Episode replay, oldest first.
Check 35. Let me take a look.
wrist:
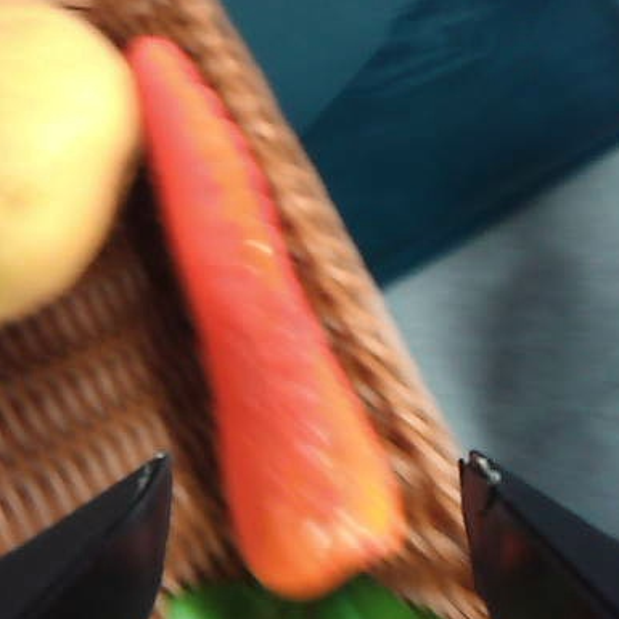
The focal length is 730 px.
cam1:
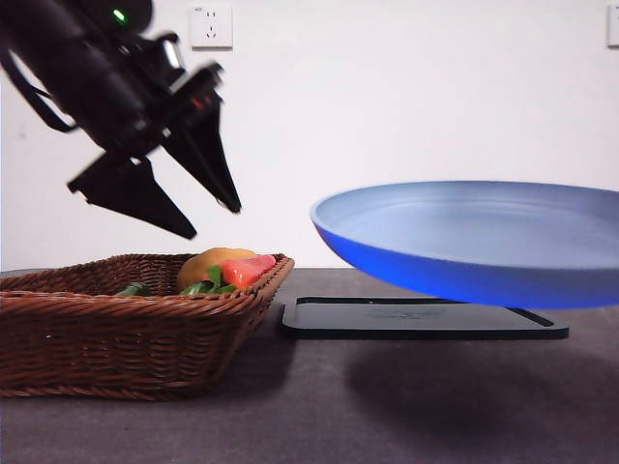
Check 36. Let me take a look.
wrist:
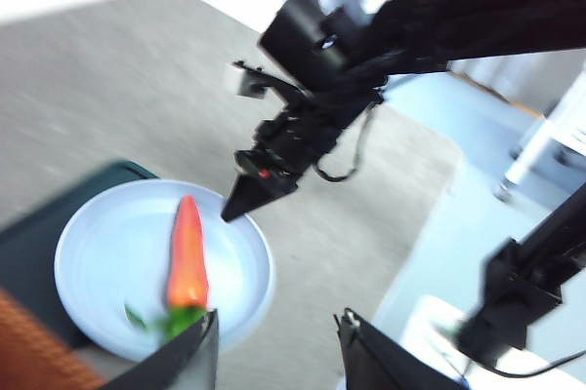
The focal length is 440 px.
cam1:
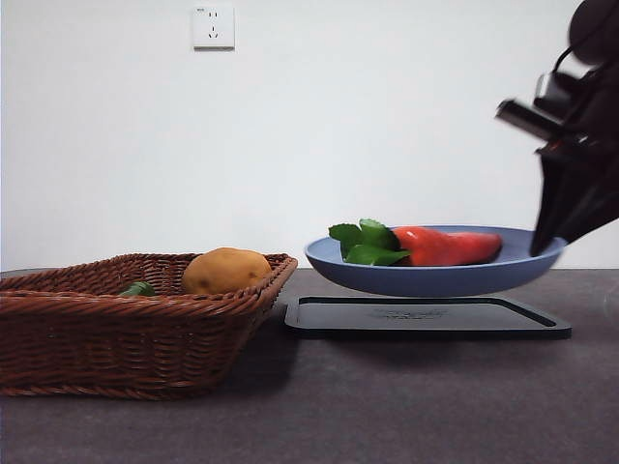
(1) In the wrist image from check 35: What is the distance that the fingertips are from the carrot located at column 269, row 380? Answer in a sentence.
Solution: Distance is 5.4 cm.
